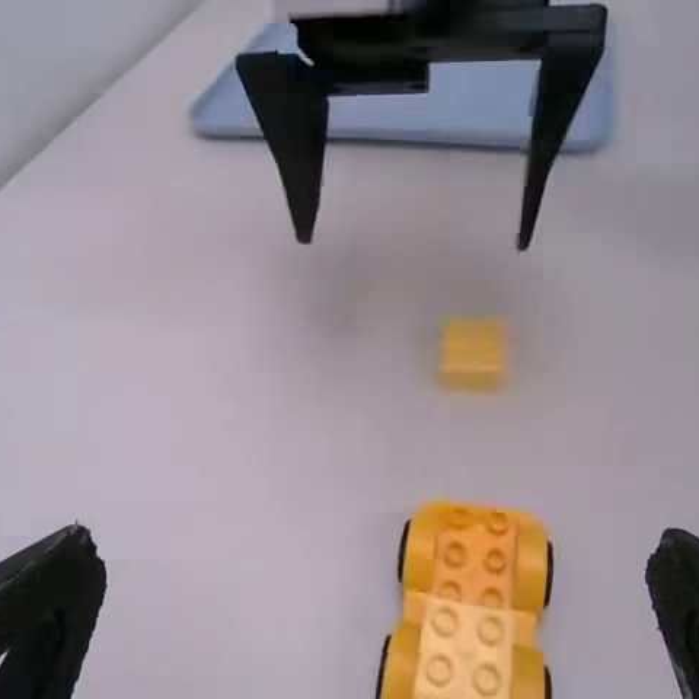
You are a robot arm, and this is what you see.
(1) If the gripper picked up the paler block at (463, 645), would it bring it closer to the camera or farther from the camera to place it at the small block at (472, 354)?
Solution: farther
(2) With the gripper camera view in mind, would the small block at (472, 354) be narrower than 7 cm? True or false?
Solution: true
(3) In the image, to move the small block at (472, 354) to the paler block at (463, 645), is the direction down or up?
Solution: down
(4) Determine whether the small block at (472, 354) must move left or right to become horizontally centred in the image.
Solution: left
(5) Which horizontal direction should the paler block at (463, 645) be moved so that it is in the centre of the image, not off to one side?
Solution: left
